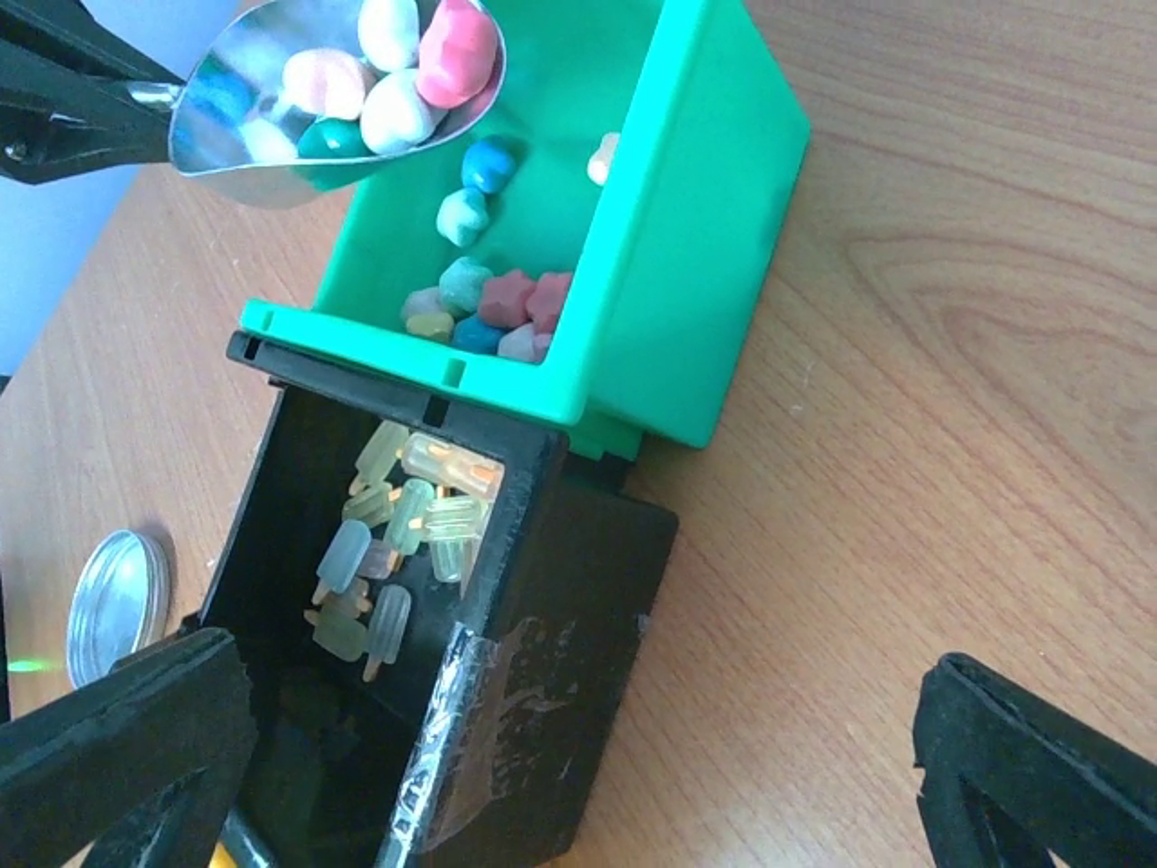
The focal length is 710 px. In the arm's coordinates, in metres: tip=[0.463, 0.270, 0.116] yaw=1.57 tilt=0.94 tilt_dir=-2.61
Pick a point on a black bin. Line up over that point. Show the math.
Black bin: pixel (452, 760)
Going straight down, the gripper lands at: (820, 678)
Error right in the picture: about -0.048 m
Error up in the picture: about -0.015 m
Picture right, in the arm's axes = (cos(yaw), sin(yaw)) = (cos(1.57), sin(1.57)) = (0.001, 1.000)
Picture up, in the arm's axes = (-sin(yaw), cos(yaw)) = (-1.000, 0.001)
Move = error right * picture right + error up * picture up = -0.048 * (0.001, 1.000) + (-0.015) * (-1.000, 0.001) = (0.015, -0.048) m
Goal = tip + move = (0.463, 0.270) + (0.015, -0.048) = (0.478, 0.222) m
Length of the move = sqrt(0.015^2 + (-0.048)^2) = 0.050 m
Lined up already (within 0.02 m)? 0.050 >= 0.02, so no
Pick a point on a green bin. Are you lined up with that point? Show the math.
Green bin: pixel (669, 245)
Going straight down, the gripper lands at: (820, 678)
Error right in the picture: about -0.007 m
Error up in the picture: about 0.094 m
Picture right, in the arm's axes = (cos(yaw), sin(yaw)) = (cos(1.57), sin(1.57)) = (0.001, 1.000)
Picture up, in the arm's axes = (-sin(yaw), cos(yaw)) = (-1.000, 0.001)
Move = error right * picture right + error up * picture up = -0.007 * (0.001, 1.000) + 0.094 * (-1.000, 0.001) = (-0.094, -0.007) m
Goal = tip + move = (0.463, 0.270) + (-0.094, -0.007) = (0.369, 0.263) m
Length of the move = sqrt((-0.094)^2 + (-0.007)^2) = 0.094 m
Lined up (within 0.02 m)? 0.094 >= 0.02, so no
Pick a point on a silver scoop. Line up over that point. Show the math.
Silver scoop: pixel (235, 127)
Going straight down, the gripper lands at: (820, 678)
Error right in the picture: about -0.124 m
Error up in the picture: about 0.151 m
Picture right, in the arm's axes = (cos(yaw), sin(yaw)) = (cos(1.57), sin(1.57)) = (0.001, 1.000)
Picture up, in the arm's axes = (-sin(yaw), cos(yaw)) = (-1.000, 0.001)
Move = error right * picture right + error up * picture up = -0.124 * (0.001, 1.000) + 0.151 * (-1.000, 0.001) = (-0.151, -0.124) m
Goal = tip + move = (0.463, 0.270) + (-0.151, -0.124) = (0.312, 0.146) m
Length of the move = sqrt((-0.151)^2 + (-0.124)^2) = 0.195 m
Lined up already (within 0.02 m)? 0.195 >= 0.02, so no
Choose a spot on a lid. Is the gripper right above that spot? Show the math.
Lid: pixel (118, 613)
Going straight down, the gripper lands at: (820, 678)
Error right in the picture: about -0.374 m
Error up in the picture: about 0.025 m
Picture right, in the arm's axes = (cos(yaw), sin(yaw)) = (cos(1.57), sin(1.57)) = (0.001, 1.000)
Picture up, in the arm's axes = (-sin(yaw), cos(yaw)) = (-1.000, 0.001)
Move = error right * picture right + error up * picture up = -0.374 * (0.001, 1.000) + 0.025 * (-1.000, 0.001) = (-0.025, -0.374) m
Goal = tip + move = (0.463, 0.270) + (-0.025, -0.374) = (0.438, -0.104) m
Length of the move = sqrt((-0.025)^2 + (-0.374)^2) = 0.375 m
Lined up (within 0.02 m)? 0.375 >= 0.02, so no
